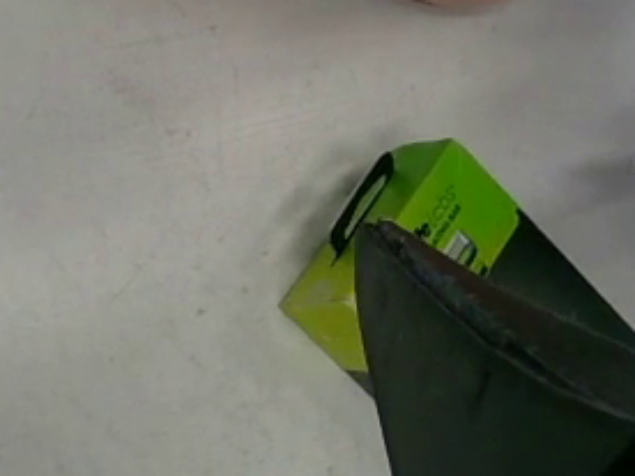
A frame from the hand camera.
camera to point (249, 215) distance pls About 41.8 centimeters.
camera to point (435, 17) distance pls About 49.4 centimeters.
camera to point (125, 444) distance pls About 37.5 centimeters.
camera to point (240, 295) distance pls About 41.1 centimeters.
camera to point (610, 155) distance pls About 55.0 centimeters.
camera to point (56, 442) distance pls About 35.9 centimeters.
